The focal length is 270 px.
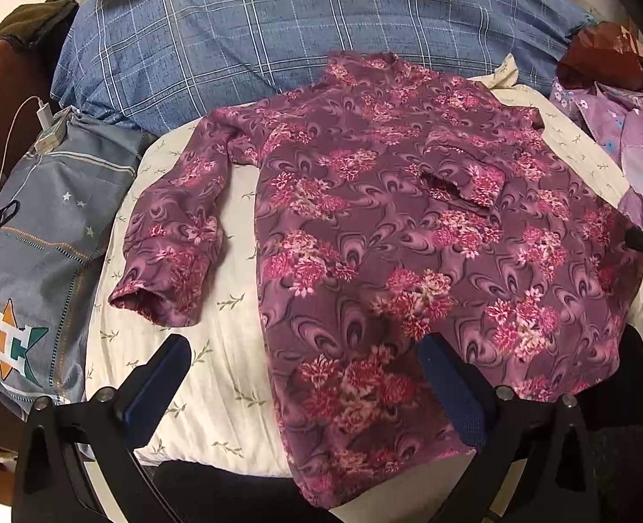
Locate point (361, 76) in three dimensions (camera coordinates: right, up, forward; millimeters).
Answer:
(71, 310, 376)

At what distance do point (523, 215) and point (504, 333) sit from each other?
13.0 centimetres

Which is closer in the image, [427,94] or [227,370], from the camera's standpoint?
[227,370]

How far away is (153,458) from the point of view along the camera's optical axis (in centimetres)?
14.8

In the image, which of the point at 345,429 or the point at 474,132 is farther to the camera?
the point at 474,132

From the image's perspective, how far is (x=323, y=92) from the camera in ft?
1.223

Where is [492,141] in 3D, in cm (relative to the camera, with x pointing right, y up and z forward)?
(22.9, 15.9, 28.2)

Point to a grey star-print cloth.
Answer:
[33, 255]

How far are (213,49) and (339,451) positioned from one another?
1.869ft

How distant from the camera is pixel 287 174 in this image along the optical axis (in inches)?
10.03

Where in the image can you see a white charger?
(46, 119)

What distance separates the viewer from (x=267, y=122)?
0.307 m

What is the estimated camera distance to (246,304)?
203mm

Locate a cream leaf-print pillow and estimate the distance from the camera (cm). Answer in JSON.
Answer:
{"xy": [231, 348], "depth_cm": 18.7}

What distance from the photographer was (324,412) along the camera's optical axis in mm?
157

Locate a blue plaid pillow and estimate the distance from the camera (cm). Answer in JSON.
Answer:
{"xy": [275, 35], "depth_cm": 34.5}

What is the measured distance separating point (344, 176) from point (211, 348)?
0.202 metres

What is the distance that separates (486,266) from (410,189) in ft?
0.339

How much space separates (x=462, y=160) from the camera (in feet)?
0.788

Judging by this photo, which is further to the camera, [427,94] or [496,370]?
[427,94]

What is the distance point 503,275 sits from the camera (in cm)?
19.4
